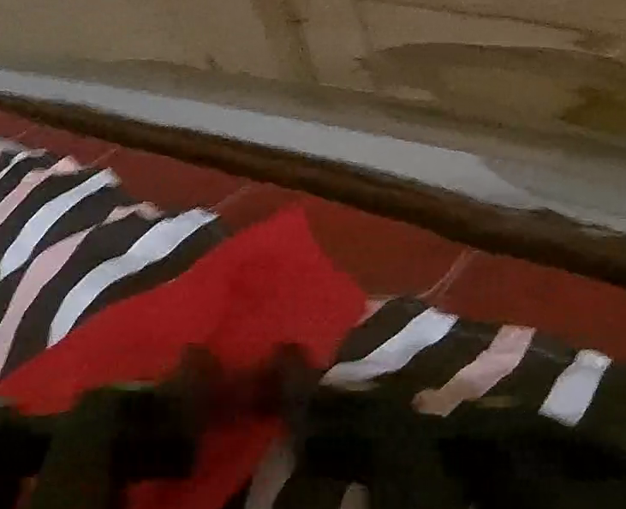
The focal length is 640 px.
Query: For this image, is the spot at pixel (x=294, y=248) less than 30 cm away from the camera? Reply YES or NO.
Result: YES
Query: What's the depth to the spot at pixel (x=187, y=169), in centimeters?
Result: Around 44.8 cm.
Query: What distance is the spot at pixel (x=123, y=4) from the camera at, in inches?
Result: Roughly 21.5 in from the viewpoint.
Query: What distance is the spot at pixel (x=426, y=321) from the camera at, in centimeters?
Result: That's 21.7 cm.
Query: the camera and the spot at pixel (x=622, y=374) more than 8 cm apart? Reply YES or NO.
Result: YES
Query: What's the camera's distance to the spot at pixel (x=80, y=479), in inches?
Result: I'd estimate 2.7 in.
